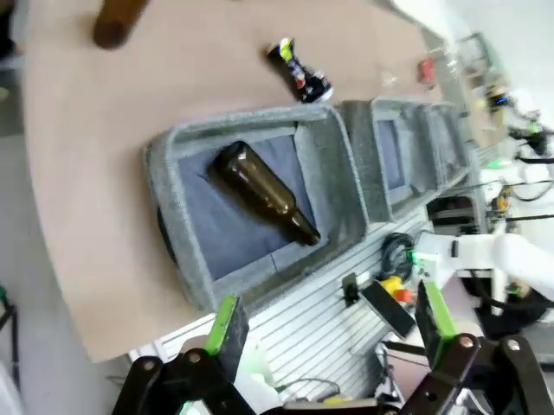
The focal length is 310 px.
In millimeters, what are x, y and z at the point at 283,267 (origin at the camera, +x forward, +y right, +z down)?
(465, 10, 83)

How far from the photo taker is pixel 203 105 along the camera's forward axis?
0.411 m

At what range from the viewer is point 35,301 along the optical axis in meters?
0.785

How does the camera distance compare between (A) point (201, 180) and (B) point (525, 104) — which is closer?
(A) point (201, 180)

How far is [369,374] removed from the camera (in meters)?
0.833

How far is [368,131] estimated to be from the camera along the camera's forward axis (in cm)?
49.2

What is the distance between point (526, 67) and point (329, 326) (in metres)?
3.455

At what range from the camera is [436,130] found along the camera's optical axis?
2.961ft

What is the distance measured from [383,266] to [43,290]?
3.584ft

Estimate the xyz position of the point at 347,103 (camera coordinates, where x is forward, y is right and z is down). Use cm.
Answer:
(52.5, 12.5, -19.3)

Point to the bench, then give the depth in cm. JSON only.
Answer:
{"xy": [79, 173], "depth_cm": 30.4}

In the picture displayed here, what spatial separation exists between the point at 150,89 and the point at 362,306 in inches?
29.10

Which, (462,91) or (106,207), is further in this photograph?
(462,91)

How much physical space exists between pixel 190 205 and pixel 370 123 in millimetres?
312

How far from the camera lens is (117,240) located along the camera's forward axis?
0.330 metres

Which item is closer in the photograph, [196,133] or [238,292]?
[196,133]

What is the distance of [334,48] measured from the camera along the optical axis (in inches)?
24.04

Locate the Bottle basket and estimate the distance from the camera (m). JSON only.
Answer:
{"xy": [165, 159], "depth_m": 0.289}

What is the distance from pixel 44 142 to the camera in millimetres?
277
